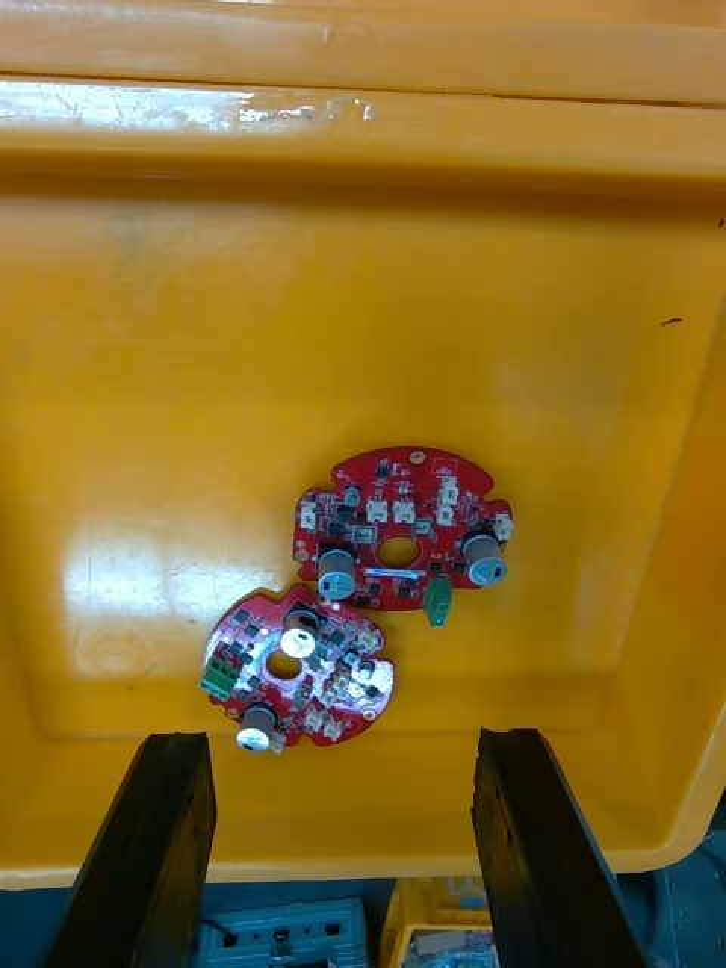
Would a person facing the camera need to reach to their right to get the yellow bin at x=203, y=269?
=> yes
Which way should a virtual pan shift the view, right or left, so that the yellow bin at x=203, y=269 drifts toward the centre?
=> left
